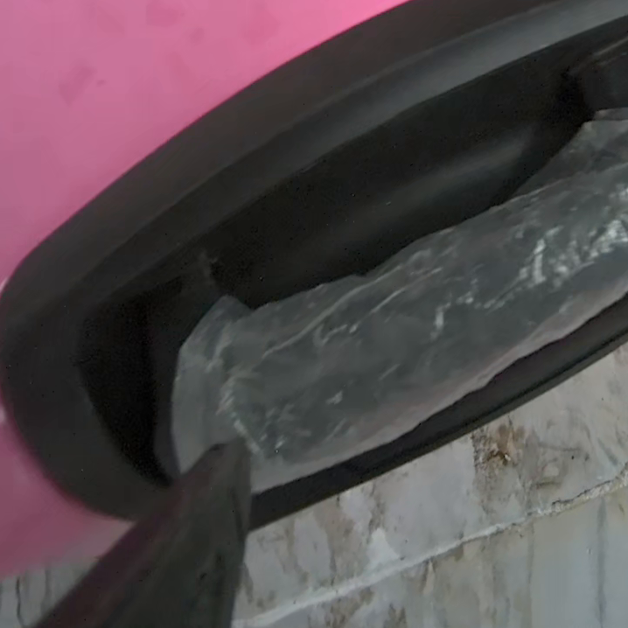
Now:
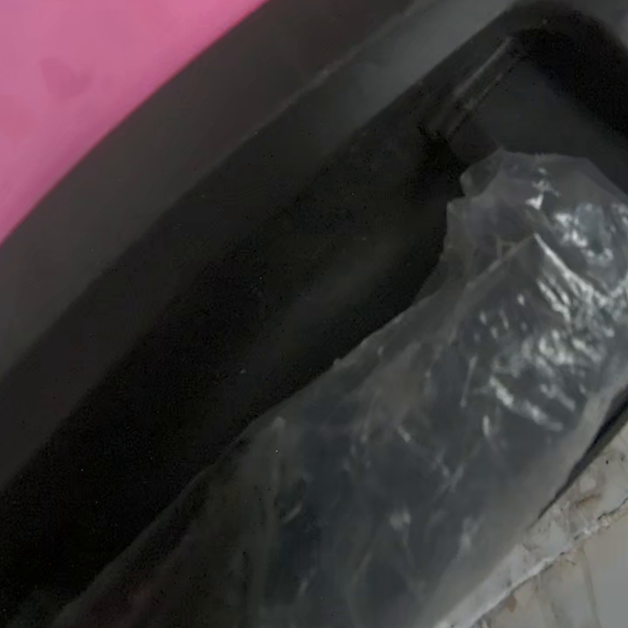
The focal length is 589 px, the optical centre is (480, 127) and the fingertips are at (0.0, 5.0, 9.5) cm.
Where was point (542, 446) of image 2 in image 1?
[627, 269]
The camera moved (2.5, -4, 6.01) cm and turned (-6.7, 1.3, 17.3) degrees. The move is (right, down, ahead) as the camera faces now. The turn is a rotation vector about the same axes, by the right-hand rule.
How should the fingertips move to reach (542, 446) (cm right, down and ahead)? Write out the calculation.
Same point in image 1: (627, 269)
Lens distortion: small
With the camera's turn undone = (627, 269) rotated by (6.7, -1.3, -17.3) degrees = (635, 152)
Parallax in y = 152 - 446 = -294 px
Pixels from centre = 152 - 127 = 25 px
Depth = (focal length * move down - pixels from centre * move ahead) / parallax = (589 * (-4) - 25 * 6.01) / (-294) = (-2356 - 150.25) / (-294) = -2506.25 / (-294) = 8.5 cm
Right of the camera ≈ 0.9 cm
Down from the camera ≈ 4.3 cm
Offset = (right, down, depth) - fingertips = (0.9, 4.3, 8.5) - (0.0, 5.0, 9.5) = (0.9, -0.7, -1.0) cm
Between the fingers? maybe
